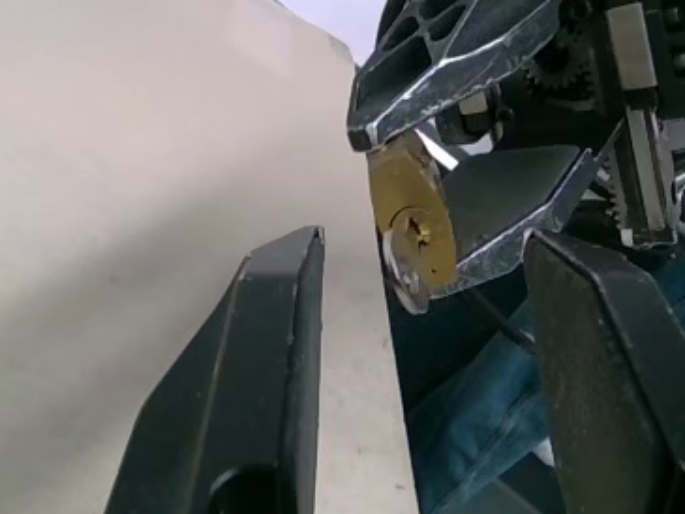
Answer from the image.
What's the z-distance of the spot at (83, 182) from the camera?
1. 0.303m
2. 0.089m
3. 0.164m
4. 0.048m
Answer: 1.
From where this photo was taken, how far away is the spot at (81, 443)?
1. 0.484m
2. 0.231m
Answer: 2.
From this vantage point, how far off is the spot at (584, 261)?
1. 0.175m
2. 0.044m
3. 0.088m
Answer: 3.
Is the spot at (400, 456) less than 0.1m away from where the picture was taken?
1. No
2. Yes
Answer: 1.
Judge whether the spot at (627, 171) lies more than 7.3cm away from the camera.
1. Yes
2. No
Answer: 1.
